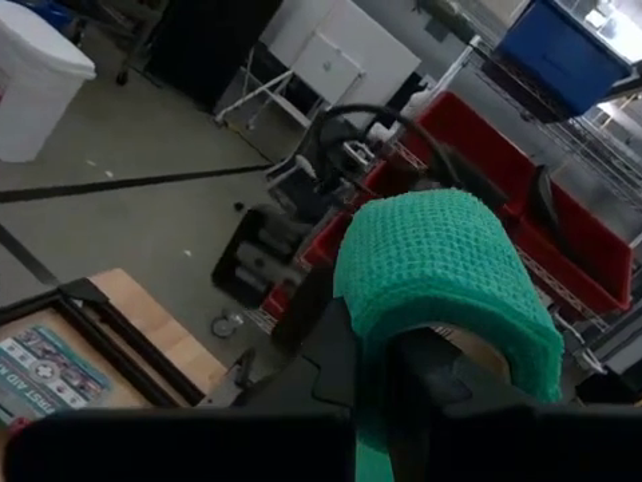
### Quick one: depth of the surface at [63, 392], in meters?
0.54 m.

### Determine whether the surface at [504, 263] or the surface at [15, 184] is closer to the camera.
The surface at [504, 263].

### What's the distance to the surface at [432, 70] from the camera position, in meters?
4.55 m.

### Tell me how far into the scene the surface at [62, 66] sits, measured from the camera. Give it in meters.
1.92 m.

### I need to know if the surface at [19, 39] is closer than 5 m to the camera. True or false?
True.

